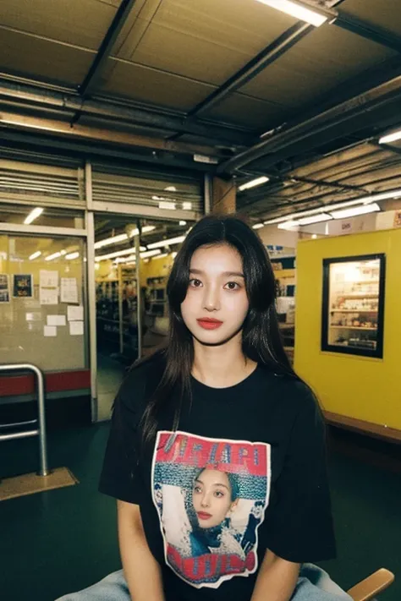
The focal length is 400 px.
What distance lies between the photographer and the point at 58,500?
9.87ft

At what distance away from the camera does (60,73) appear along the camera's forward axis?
3.45 m

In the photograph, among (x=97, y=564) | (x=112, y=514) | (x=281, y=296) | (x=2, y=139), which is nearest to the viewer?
(x=97, y=564)

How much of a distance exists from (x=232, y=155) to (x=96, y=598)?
192 inches

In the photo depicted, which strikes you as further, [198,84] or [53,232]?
[53,232]

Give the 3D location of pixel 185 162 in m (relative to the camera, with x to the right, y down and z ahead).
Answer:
(-0.19, -1.79, 5.14)

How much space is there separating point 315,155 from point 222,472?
509 centimetres

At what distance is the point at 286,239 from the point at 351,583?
1128 centimetres

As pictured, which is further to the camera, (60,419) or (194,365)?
(60,419)

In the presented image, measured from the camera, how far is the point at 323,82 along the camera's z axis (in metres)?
3.63

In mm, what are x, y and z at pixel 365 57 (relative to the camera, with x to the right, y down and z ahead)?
(1331, -1971, 3211)

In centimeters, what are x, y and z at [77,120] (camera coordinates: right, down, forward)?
(-126, -184, 405)

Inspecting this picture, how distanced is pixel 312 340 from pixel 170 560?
405 centimetres

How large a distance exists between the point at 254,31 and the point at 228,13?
0.29 meters

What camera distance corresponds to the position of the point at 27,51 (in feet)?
10.2

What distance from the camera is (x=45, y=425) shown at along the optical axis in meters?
3.35

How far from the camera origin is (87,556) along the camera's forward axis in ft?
7.81

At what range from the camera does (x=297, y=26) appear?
282 cm

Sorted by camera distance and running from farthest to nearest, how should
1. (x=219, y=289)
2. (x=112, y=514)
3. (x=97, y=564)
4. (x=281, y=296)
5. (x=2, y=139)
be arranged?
(x=281, y=296) → (x=2, y=139) → (x=112, y=514) → (x=97, y=564) → (x=219, y=289)

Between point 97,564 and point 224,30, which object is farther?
point 224,30

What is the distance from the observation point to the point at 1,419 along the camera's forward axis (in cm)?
431

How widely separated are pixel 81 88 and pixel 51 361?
293cm

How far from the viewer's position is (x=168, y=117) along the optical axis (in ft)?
14.0
